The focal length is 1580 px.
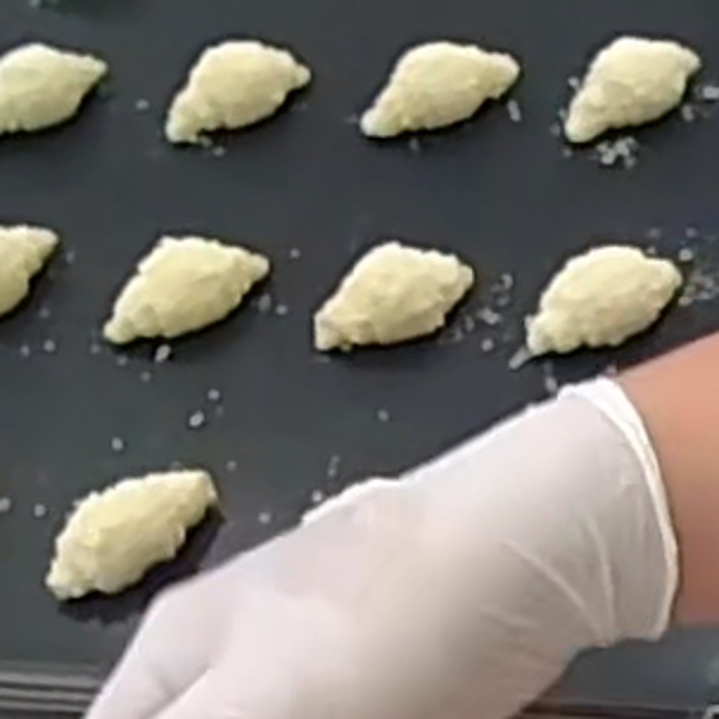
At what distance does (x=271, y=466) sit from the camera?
61.6cm

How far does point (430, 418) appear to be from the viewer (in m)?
0.625

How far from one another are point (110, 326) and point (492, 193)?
0.574ft

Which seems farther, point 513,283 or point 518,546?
point 513,283

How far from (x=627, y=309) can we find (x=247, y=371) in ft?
0.510

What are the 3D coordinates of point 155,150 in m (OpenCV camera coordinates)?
(-0.094, -0.096, 0.733)

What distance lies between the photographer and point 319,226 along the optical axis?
0.693m

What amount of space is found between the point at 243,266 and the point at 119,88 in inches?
5.66

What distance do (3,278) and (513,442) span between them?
35.3 cm

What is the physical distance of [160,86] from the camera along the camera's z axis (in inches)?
29.63

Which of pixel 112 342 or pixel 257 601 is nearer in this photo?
pixel 257 601

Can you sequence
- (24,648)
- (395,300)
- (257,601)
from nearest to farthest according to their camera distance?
(257,601)
(24,648)
(395,300)

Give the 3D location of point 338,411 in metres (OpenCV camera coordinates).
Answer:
(-0.008, 0.021, 0.630)

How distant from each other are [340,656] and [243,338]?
0.335 meters

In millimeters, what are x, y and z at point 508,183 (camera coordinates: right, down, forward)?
(66, -77, 695)

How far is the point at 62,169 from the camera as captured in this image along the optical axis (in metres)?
0.719

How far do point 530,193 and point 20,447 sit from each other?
9.65 inches

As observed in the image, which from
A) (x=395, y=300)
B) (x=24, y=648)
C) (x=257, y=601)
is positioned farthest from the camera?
(x=395, y=300)

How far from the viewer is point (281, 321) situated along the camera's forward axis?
659 mm

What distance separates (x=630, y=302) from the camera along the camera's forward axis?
24.32 inches

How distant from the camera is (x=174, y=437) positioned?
2.050ft

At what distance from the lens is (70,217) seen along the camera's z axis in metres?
0.699

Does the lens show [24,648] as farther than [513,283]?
No
